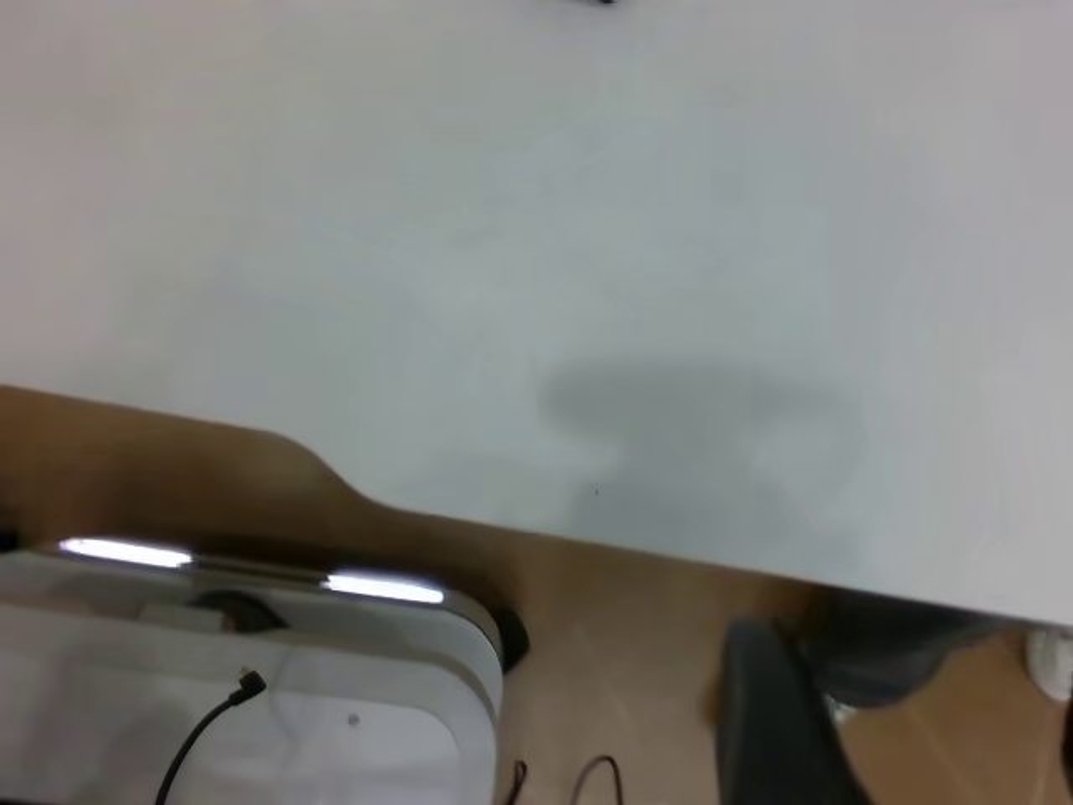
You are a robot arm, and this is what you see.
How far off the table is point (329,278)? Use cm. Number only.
0.0

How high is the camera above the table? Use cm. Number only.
47.1

